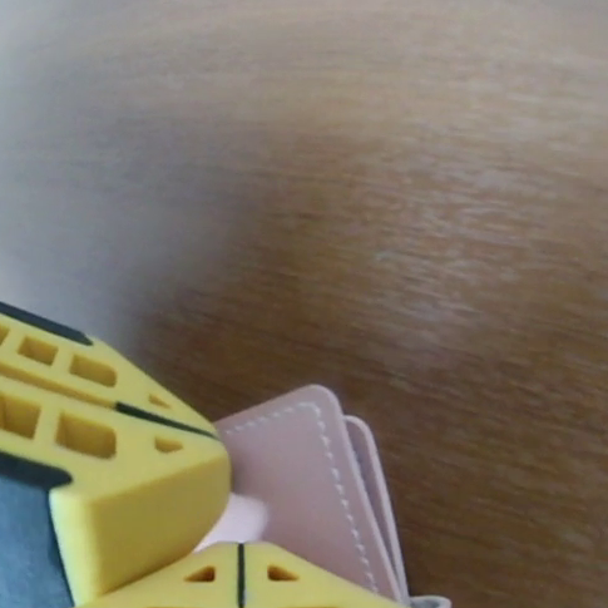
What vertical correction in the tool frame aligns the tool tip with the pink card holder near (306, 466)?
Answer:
0.6cm up.
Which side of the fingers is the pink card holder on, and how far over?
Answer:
0.7cm right.
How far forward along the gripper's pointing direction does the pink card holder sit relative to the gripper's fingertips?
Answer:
1.6cm.
